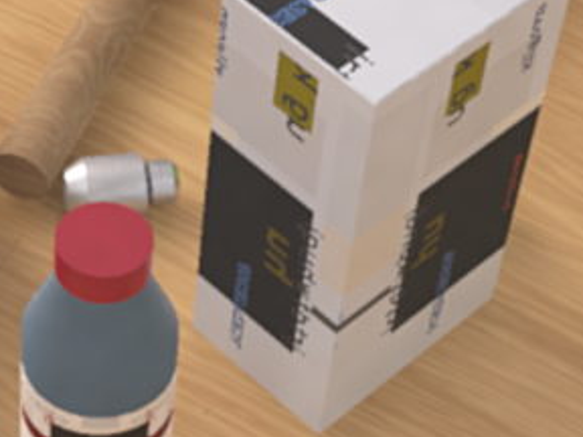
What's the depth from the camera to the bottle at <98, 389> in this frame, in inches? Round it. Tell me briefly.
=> The bottle at <98, 389> sits about 27 inches away.
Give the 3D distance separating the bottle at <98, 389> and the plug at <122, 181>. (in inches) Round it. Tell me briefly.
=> ~7 inches
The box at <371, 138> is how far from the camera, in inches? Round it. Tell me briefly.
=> It's about 27 inches away.
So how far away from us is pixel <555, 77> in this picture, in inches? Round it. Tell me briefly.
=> 37 inches or so.
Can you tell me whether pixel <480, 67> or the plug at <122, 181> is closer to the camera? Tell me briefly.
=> Pixel <480, 67> is in front.
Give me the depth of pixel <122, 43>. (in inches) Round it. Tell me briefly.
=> Pixel <122, 43> sits about 36 inches away.
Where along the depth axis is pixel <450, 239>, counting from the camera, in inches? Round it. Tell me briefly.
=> Somewhere near 31 inches.
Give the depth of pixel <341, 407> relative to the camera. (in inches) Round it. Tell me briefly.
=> Estimated at 32 inches.
